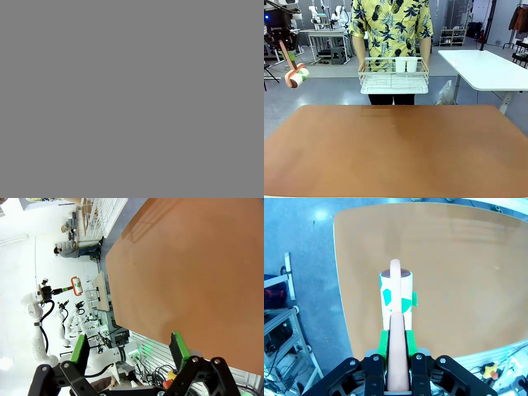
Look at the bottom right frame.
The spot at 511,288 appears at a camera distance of 488 mm.
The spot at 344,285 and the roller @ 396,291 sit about 382 mm from each other.
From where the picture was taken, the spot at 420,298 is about 498 mm away.
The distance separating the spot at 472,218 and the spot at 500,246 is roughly 154 mm.
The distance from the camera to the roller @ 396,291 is 146 mm.
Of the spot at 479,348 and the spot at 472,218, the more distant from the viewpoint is the spot at 479,348.
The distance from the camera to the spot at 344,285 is 485 mm.
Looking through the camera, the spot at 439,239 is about 441 mm away.
